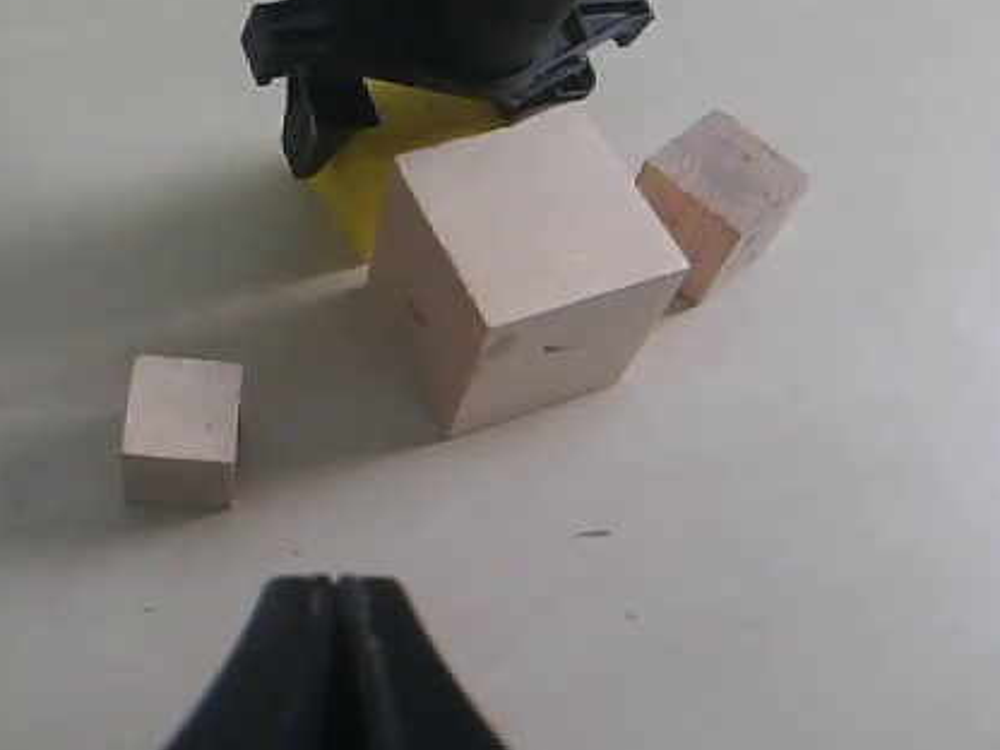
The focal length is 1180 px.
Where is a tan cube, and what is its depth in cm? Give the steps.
Pixel: (525, 270)
Endpoints: (393, 307), (656, 221)
Size in pixels = sqrt((656 - 393)^2 + (307 - 221)^2) = 277 px
Actual size ≈ 10.2 cm
Distance = focal length * actual size / size in pixels = 1180 * 10.2 / 277 = 43.5 cm
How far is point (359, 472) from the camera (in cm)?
44.3
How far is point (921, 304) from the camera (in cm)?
51.1
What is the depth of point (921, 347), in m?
0.500
